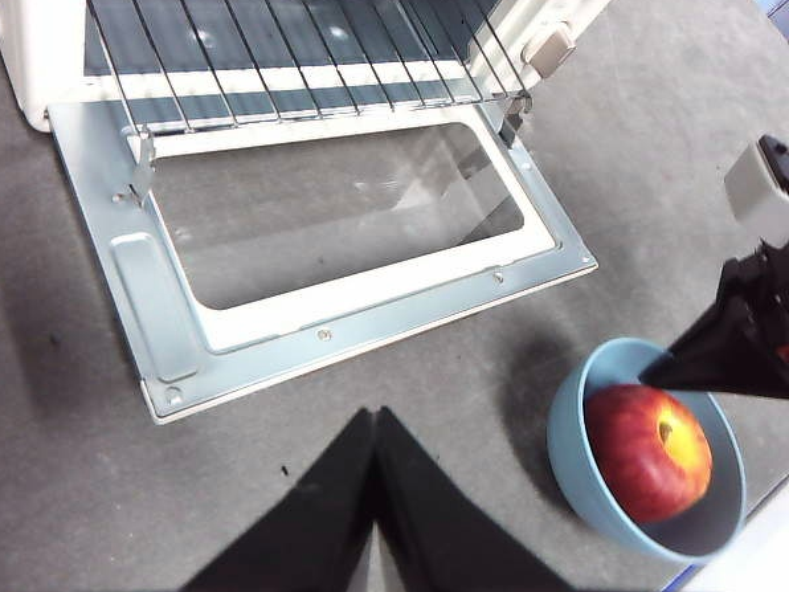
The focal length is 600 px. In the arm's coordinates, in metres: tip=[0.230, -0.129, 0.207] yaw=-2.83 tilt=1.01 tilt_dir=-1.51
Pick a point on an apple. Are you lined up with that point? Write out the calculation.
Apple: at (651, 453)
Going straight down, the gripper lands at: (224, 573)
Offset right in the picture ≈ 0.201 m
Offset up in the picture ≈ 0.058 m
Picture right, in the arm's axes = (cos(yaw), sin(yaw)) = (cos(-2.83), sin(-2.83)) = (-0.952, -0.307)
Picture up, in the arm's axes = (-sin(yaw), cos(yaw)) = (0.307, -0.952)
Move = offset right × picture right + offset up × picture up = 0.201 × (-0.952, -0.307) + 0.058 × (0.307, -0.952) = (-0.174, -0.117) m
New position = tip + move = (0.230, -0.129) + (-0.174, -0.117) = (0.056, -0.246) m
Length of the move = √((-0.174)² + (-0.117)²) = 0.210 m
Lined up (within 0.02 m)? 0.210 ≥ 0.02, so no
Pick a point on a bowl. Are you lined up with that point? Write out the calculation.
Bowl: at (690, 537)
Going straight down, the gripper lands at: (224, 573)
Offset right in the picture ≈ 0.232 m
Offset up in the picture ≈ 0.023 m
Picture right, in the arm's axes = (cos(yaw), sin(yaw)) = (cos(-2.83), sin(-2.83)) = (-0.952, -0.307)
Picture up, in the arm's axes = (-sin(yaw), cos(yaw)) = (0.307, -0.952)
Move = offset right × picture right + offset up × picture up = 0.232 × (-0.952, -0.307) + 0.023 × (0.307, -0.952) = (-0.214, -0.093) m
New position = tip + move = (0.230, -0.129) + (-0.214, -0.093) = (0.016, -0.222) m
Length of the move = √((-0.214)² + (-0.093)²) = 0.233 m
Lined up (within 0.02 m)? 0.233 ≥ 0.02, so no
